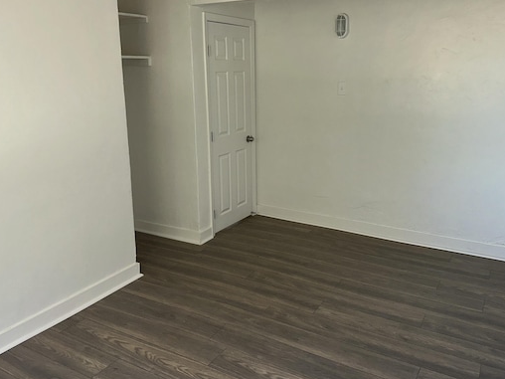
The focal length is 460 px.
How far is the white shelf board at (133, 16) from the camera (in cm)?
383.1
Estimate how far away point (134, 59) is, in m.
3.928
